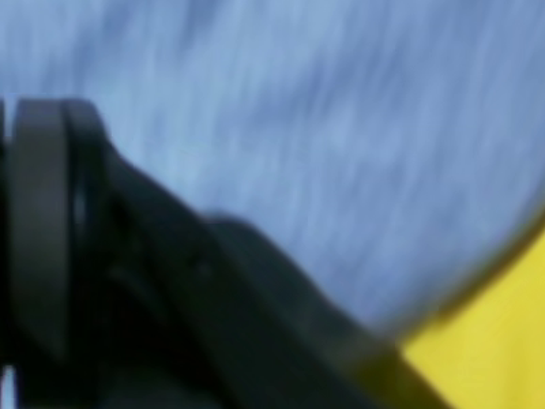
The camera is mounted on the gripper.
point x=61, y=281 distance from viewpoint: 3.5 inches
distance between point x=529, y=391 and point x=296, y=102: 3.0 inches
viewer distance to point x=294, y=188: 7.1 inches
greater camera distance (point x=296, y=102, point x=190, y=247): Point x=296, y=102
depth of point x=529, y=391: 6.8 inches
point x=273, y=94 distance to camera: 7.3 inches
camera-to-point x=91, y=96 distance: 7.5 inches
